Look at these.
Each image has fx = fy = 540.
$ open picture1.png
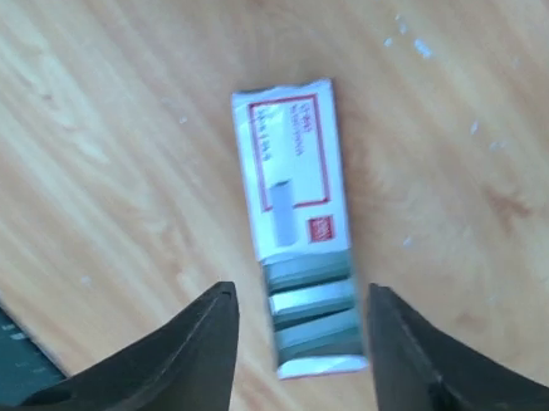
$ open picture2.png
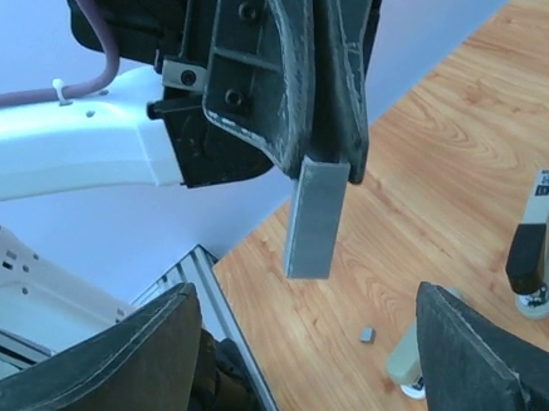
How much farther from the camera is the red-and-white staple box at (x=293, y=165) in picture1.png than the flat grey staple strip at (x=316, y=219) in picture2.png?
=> 69 millimeters
